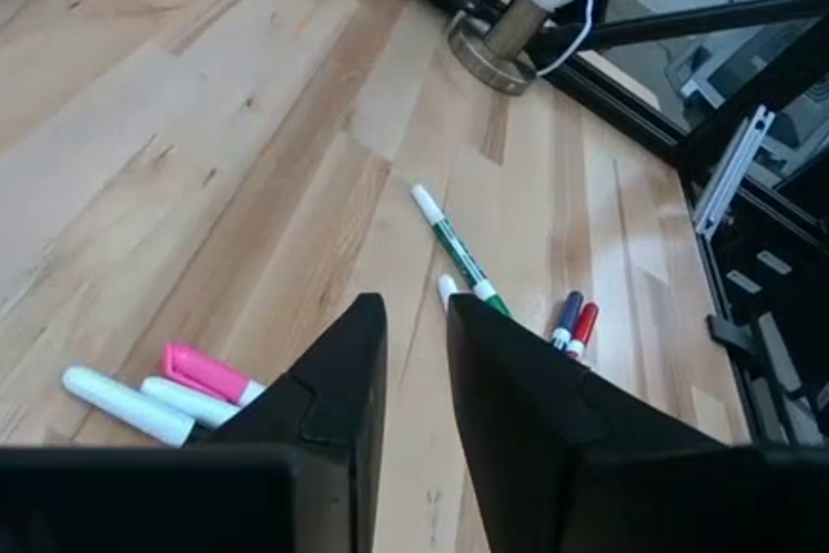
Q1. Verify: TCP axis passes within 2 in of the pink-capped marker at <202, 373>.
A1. No

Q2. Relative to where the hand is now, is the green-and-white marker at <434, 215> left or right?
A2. Right

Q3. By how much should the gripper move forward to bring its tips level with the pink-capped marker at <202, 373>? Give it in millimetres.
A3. About 118 mm

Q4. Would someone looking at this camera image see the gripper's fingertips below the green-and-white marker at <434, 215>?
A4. Yes

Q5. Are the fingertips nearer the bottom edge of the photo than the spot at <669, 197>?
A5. Yes

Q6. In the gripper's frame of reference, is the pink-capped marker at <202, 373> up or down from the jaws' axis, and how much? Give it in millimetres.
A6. Down 90 mm

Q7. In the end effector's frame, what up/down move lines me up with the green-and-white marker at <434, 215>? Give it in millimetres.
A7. Down 80 mm

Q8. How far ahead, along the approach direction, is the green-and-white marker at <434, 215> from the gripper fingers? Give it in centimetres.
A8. About 28.2 cm

